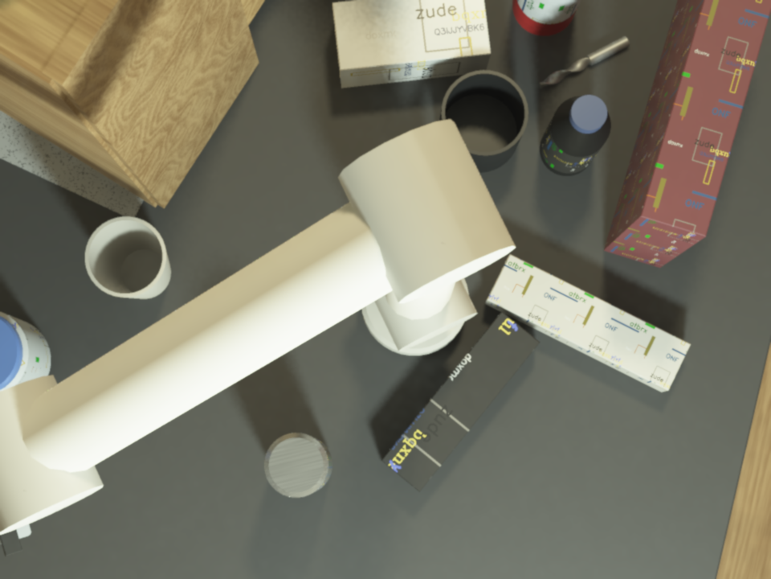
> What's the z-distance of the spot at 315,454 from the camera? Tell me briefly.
Around 1.27m.
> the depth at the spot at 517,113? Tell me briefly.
About 1.41m from the camera.
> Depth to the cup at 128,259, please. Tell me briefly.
Looks like 1.42m.
